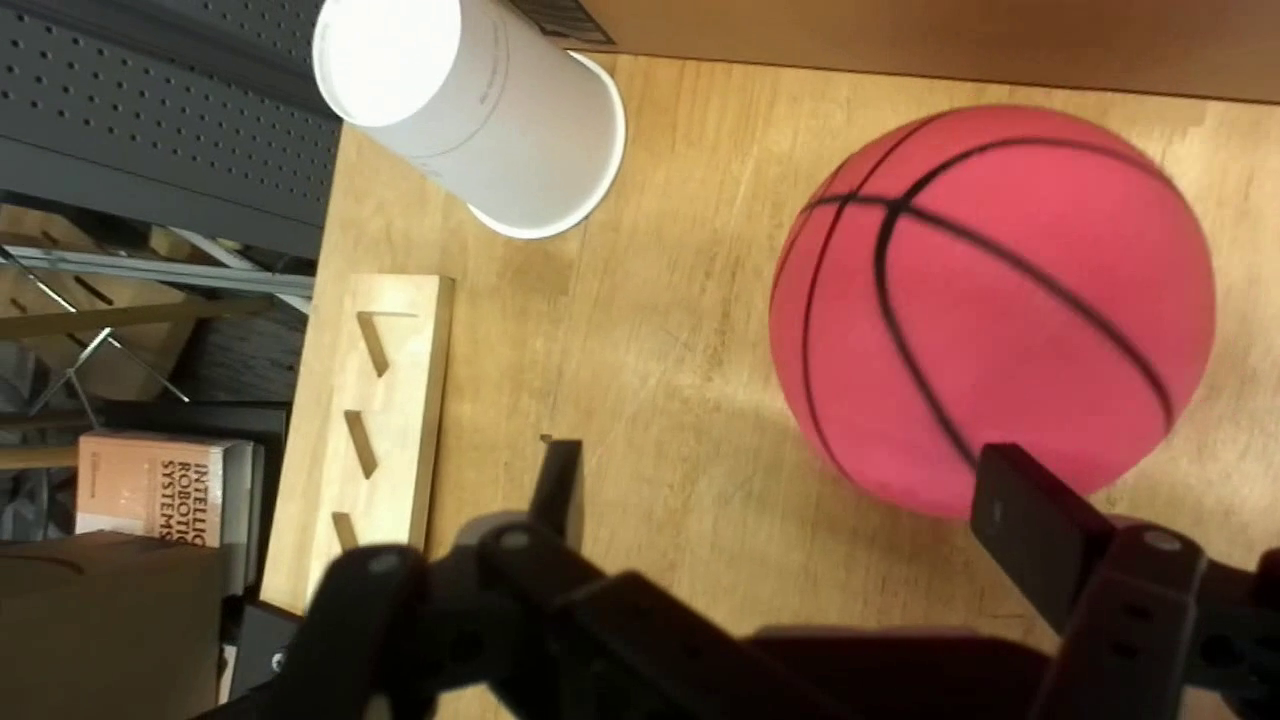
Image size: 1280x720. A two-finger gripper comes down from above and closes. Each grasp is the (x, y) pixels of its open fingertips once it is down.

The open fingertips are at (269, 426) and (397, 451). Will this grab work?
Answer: No

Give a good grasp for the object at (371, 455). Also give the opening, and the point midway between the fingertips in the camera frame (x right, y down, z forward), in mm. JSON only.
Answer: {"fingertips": [[321, 427], [470, 431]], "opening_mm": 88, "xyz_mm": [-122, 32, 356]}

